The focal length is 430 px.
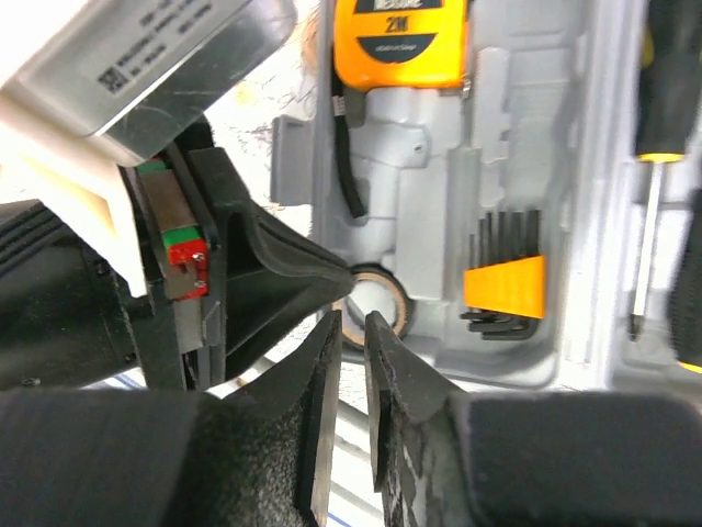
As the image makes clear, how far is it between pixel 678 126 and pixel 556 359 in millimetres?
102

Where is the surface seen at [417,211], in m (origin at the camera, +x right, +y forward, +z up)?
(0.029, 0.203, 0.027)

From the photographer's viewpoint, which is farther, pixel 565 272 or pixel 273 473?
pixel 565 272

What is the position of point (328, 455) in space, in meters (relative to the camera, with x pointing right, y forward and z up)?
(-0.006, 0.103, -0.045)

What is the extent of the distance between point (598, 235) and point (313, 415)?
0.15 meters

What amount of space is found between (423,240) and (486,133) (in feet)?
0.18

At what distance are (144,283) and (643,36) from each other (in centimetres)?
19.4

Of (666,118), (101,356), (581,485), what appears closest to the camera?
(581,485)

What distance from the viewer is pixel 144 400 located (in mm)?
34

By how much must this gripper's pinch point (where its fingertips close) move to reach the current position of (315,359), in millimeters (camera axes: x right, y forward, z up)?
(-8, -50, -2)

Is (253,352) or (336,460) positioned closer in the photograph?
(253,352)

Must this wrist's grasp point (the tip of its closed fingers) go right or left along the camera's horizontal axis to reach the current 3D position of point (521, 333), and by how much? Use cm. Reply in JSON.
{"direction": "right", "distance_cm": 7.8}

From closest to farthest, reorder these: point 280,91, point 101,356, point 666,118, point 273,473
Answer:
point 273,473 < point 101,356 < point 666,118 < point 280,91

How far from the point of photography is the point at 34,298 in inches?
4.10

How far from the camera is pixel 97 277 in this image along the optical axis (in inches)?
4.41

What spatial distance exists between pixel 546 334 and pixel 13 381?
0.627 ft

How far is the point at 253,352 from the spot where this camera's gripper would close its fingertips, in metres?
0.06

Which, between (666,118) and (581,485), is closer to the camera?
(581,485)

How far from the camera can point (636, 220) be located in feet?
0.56

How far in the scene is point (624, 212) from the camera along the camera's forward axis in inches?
6.75

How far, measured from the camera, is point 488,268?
197 millimetres

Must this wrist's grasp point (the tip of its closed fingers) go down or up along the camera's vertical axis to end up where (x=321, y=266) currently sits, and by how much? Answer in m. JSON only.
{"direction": "up", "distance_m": 0.019}

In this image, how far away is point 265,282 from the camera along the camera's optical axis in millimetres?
159

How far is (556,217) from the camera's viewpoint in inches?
7.17

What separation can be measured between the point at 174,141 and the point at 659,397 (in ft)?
0.38

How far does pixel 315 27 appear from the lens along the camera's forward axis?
0.743 feet

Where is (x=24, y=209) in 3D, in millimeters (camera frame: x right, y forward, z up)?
(-87, 111, 16)
